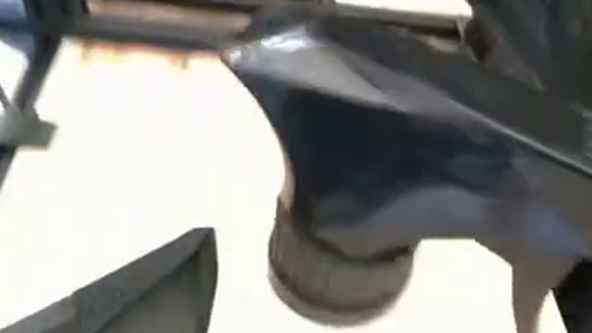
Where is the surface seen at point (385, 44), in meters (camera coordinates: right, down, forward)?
(0.013, -0.017, 0.075)

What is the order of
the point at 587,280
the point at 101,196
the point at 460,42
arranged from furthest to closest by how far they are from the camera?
the point at 460,42 > the point at 101,196 > the point at 587,280

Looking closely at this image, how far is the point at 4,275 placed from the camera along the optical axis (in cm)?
31.6

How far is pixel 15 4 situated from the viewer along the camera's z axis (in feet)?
1.395

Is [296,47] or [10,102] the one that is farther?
[10,102]

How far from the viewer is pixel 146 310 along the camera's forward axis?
76mm

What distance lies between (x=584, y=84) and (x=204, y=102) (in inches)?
12.51

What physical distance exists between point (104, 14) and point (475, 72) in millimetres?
424

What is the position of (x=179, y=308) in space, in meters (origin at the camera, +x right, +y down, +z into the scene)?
(-0.018, 0.022, 0.087)

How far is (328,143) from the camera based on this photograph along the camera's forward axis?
8.1 centimetres

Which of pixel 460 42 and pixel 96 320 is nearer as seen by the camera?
pixel 96 320

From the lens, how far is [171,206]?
35.5cm

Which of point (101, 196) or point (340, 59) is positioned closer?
point (340, 59)

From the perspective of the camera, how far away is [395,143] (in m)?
0.077

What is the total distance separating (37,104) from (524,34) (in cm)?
34.8

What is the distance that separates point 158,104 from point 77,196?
92mm

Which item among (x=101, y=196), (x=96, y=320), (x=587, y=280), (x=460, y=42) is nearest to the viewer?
(x=96, y=320)

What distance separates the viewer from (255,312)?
317 millimetres

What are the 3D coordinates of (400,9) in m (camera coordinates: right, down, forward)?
(0.099, -0.149, 0.508)

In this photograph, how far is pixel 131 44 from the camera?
0.445 meters

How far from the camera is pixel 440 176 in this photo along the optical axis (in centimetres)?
7.8
